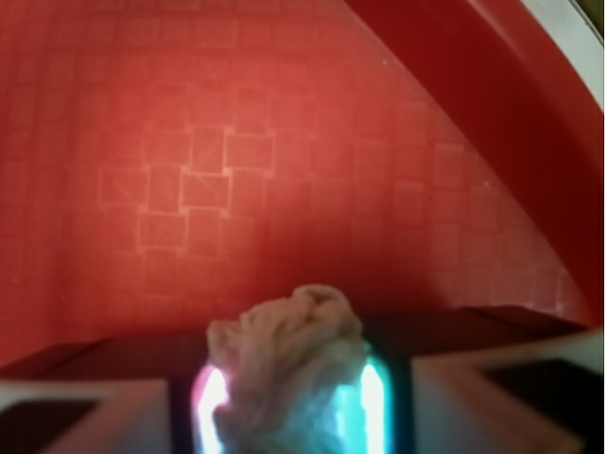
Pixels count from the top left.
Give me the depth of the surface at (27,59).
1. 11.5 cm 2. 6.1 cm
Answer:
2. 6.1 cm
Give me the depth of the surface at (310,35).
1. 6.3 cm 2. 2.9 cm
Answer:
1. 6.3 cm
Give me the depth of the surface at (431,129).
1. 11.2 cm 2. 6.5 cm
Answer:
2. 6.5 cm
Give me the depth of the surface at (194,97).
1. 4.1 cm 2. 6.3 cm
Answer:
2. 6.3 cm
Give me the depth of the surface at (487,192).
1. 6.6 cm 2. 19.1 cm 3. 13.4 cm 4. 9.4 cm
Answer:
1. 6.6 cm
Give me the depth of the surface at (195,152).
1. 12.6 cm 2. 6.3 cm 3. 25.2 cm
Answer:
2. 6.3 cm
